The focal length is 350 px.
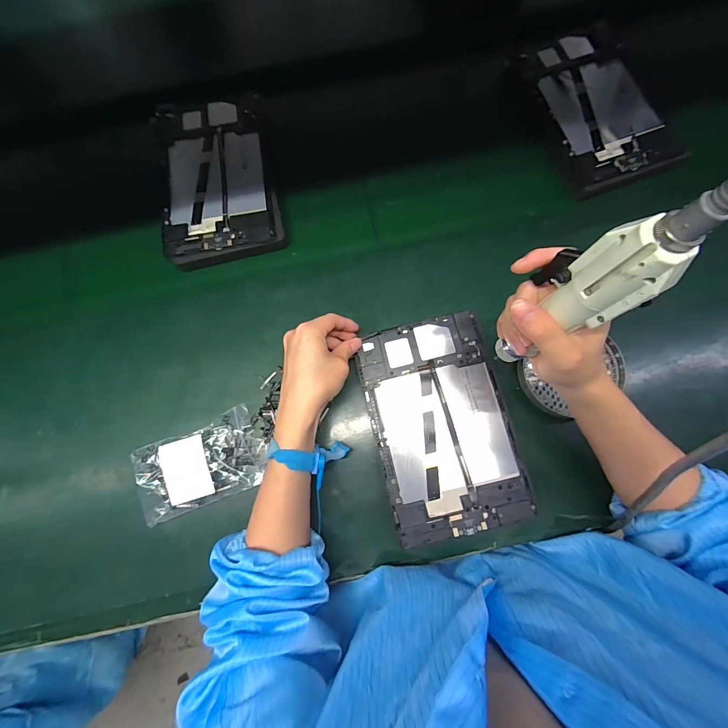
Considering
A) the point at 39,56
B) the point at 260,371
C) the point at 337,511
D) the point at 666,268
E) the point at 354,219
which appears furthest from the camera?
the point at 39,56

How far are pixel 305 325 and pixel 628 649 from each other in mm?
352

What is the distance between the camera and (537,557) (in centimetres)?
37.6

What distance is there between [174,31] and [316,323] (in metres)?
0.87

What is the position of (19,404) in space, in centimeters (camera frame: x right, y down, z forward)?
(-45.1, 5.3, 46.0)

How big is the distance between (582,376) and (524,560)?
21.3cm

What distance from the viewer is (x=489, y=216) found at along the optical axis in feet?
1.60

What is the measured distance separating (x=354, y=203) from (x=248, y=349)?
0.848 ft

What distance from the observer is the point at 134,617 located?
0.40 metres

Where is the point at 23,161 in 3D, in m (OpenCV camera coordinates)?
(-0.838, -0.499, 0.865)

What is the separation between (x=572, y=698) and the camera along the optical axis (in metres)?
0.20

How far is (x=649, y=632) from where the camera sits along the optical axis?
248mm

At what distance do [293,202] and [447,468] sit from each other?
1.356 ft

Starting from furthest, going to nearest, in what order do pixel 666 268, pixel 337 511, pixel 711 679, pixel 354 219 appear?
pixel 354 219 → pixel 337 511 → pixel 711 679 → pixel 666 268

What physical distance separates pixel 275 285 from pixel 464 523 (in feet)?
1.22

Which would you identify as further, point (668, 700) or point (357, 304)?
point (357, 304)

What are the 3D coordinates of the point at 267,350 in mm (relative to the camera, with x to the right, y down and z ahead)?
(-126, -18, 456)

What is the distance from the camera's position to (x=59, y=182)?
35.96 inches

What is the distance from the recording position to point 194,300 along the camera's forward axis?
1.556 feet

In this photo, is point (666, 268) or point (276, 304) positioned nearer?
point (666, 268)

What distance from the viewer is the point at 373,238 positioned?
1.612 feet

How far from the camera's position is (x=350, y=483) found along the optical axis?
418 millimetres
